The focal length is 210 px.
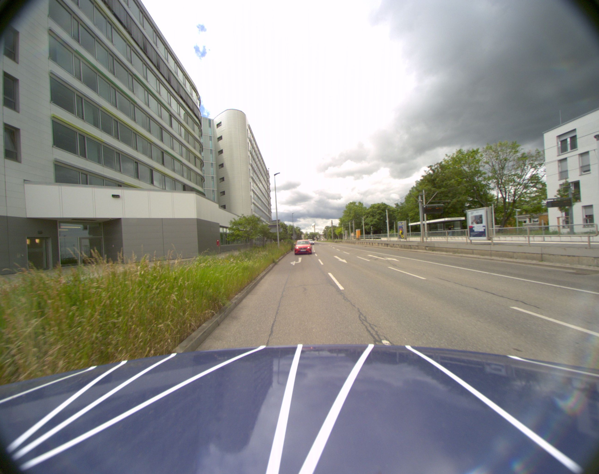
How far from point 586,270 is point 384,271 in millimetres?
6880

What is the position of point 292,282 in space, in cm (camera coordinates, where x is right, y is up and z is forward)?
(-30, -166, 820)

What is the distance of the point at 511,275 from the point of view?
27.4ft

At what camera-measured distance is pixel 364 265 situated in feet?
43.5

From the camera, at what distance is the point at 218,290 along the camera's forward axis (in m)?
4.67

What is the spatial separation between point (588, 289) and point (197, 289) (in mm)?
10756

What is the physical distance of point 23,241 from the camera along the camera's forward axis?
1349cm

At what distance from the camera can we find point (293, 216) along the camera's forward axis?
5512 centimetres

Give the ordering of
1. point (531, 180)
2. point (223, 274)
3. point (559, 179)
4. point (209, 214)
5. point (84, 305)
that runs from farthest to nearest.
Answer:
point (531, 180) > point (559, 179) > point (209, 214) > point (223, 274) > point (84, 305)

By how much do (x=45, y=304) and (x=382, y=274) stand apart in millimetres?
9983

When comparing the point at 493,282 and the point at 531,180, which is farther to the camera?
the point at 531,180

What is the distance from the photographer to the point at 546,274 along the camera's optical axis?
8.40 metres

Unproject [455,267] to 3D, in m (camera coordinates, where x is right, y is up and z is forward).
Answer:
(7.92, -1.46, 10.80)

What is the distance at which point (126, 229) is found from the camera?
53.8 feet

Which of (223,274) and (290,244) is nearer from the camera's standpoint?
(223,274)

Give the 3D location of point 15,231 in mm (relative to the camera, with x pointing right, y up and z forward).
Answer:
(-17844, 484, 13159)

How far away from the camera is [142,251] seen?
55.3 ft

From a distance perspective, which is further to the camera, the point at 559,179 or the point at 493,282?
the point at 559,179

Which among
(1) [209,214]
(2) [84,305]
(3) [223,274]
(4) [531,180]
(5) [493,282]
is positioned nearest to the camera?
(2) [84,305]

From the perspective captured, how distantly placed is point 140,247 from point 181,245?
2.88 meters

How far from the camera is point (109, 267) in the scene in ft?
50.0

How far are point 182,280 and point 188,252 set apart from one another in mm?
16939

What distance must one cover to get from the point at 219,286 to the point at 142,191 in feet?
56.1
